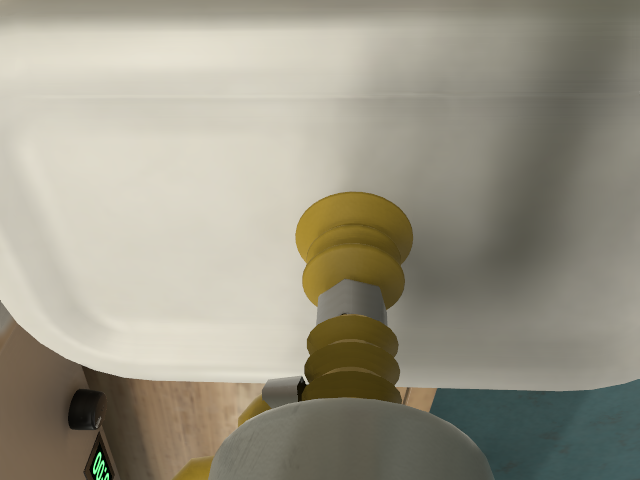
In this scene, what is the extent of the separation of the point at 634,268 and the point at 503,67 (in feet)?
0.198

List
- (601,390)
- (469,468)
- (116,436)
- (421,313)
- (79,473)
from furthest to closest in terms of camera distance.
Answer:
(601,390)
(116,436)
(79,473)
(421,313)
(469,468)

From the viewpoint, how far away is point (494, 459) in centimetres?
196.1

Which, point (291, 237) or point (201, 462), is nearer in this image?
point (201, 462)

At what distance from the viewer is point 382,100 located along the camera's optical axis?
102mm

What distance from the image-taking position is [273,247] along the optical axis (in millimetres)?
126

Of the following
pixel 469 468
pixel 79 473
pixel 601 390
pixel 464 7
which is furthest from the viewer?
pixel 601 390

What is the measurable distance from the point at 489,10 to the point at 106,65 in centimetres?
6.2

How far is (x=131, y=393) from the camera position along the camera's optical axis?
0.394 m

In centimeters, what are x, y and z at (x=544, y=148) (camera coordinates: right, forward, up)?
(4.1, 10.6, 1.7)

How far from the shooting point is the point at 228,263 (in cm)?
13.0

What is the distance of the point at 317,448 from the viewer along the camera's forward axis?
66 millimetres

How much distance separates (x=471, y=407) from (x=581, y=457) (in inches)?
19.03

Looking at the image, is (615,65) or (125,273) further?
(125,273)

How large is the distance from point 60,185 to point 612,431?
2.046 meters

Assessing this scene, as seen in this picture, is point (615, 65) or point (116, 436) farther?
point (116, 436)

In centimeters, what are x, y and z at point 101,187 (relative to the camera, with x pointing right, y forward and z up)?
(-4.5, 11.8, 1.1)

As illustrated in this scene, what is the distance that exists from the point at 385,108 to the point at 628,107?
1.65 inches

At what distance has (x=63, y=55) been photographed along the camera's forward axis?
95mm

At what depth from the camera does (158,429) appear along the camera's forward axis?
0.423 m

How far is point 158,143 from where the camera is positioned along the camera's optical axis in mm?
110

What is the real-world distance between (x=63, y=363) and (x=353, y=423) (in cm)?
30.6

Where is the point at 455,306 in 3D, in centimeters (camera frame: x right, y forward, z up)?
(3.2, 13.5, -1.6)
